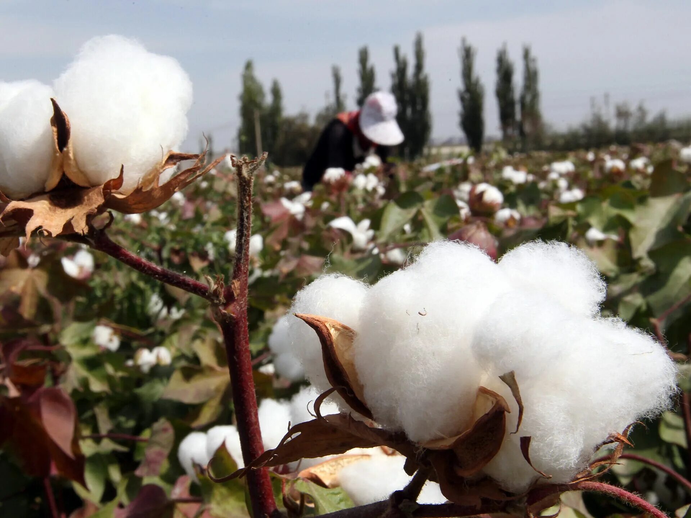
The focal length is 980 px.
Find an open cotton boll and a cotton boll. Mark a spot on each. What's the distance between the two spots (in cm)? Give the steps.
Open cotton boll: at (567, 383), depth: about 25.0 cm
Cotton boll: at (425, 339), depth: about 25.8 cm
Gap in the image plane: about 3.7 cm
Depth gap = 25.8 - 25.0 = 0.8 cm
Straight-line distance = sqrt(gap in the image plane^2 + depth gap^2) = sqrt(3.7^2 + 0.8^2) = 3.8 cm
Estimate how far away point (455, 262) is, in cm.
26.5
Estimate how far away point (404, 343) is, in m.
0.260
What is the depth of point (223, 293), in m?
0.296
